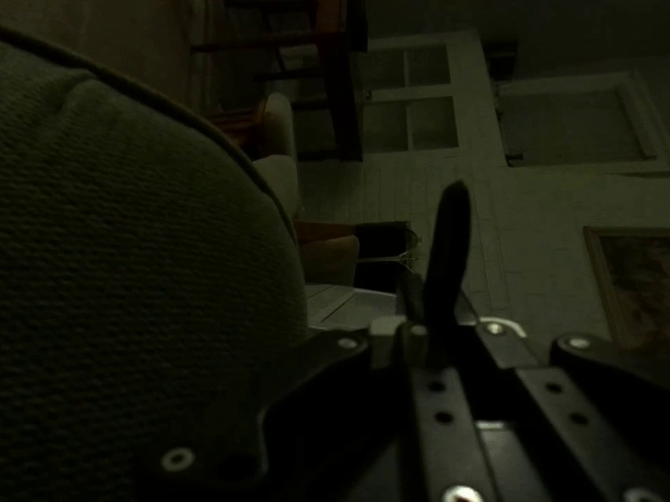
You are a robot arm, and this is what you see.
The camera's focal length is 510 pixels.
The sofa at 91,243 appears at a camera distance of fourteen centimetres.
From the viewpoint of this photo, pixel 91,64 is twenty centimetres away.
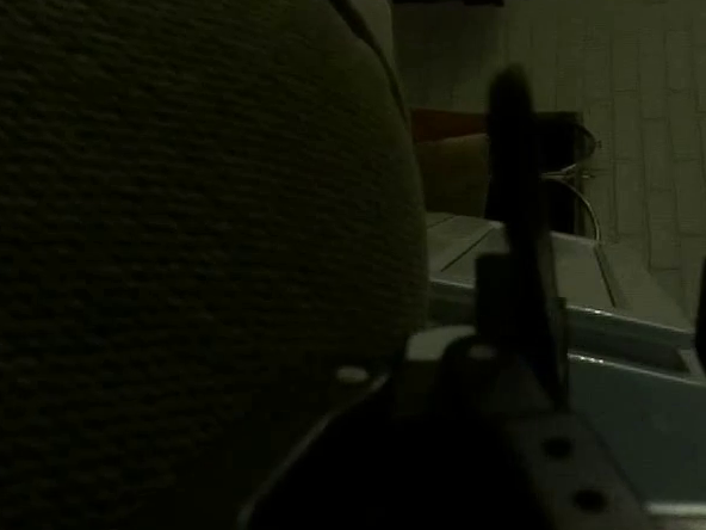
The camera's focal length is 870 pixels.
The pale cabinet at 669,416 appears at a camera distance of thirty-five centimetres.
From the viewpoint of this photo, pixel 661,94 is two hundred two centimetres away.
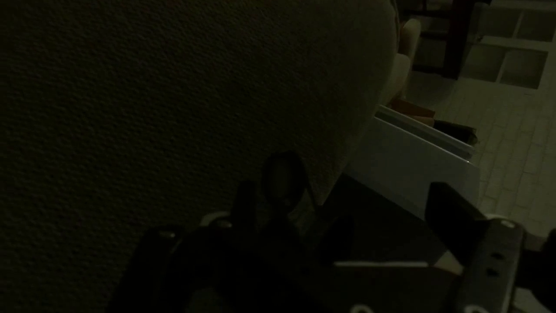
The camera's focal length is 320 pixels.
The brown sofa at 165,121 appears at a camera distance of seventeen centimetres.
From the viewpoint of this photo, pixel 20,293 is thirteen centimetres away.
